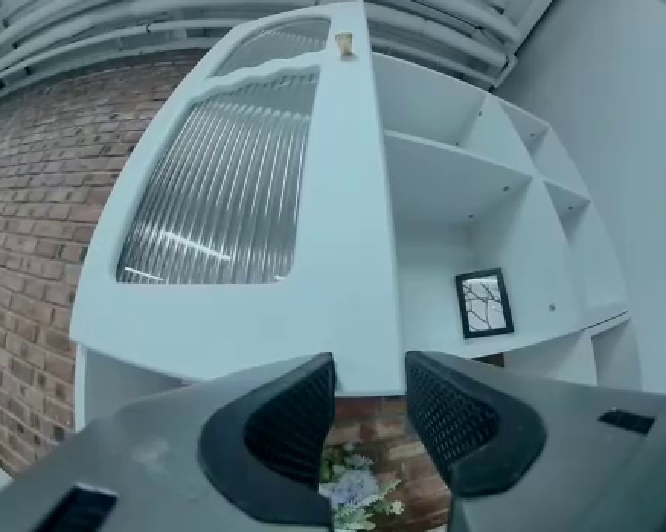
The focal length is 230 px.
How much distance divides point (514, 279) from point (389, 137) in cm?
40.7

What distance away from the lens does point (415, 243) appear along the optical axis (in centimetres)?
52.8

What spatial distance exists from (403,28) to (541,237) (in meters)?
1.050

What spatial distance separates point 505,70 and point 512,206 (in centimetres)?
107.3

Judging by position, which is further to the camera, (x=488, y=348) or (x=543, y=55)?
(x=543, y=55)

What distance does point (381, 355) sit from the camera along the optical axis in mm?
113

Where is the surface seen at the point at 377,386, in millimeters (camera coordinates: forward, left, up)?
(111, -21, -62)

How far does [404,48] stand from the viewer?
30.74 inches

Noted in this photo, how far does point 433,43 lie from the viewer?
0.751 metres

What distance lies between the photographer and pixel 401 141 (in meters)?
0.314

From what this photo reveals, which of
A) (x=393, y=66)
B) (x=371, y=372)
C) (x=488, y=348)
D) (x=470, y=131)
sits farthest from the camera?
(x=470, y=131)

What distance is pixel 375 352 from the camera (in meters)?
0.114

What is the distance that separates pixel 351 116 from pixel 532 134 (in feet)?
2.713

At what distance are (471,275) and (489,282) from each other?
47 millimetres

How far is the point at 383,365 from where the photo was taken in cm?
11.2

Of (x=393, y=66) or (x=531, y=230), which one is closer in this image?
(x=531, y=230)

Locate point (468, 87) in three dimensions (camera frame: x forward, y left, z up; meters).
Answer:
(0.446, -0.358, 0.482)

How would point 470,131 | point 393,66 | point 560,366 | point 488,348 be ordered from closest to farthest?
point 488,348 < point 560,366 < point 393,66 < point 470,131

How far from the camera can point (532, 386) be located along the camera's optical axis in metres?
0.058

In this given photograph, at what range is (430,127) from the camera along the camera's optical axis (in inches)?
22.80

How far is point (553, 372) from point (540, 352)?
5.0 centimetres

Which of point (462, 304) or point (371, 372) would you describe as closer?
point (371, 372)

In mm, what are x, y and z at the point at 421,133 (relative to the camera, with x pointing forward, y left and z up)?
(603, -267, 409)
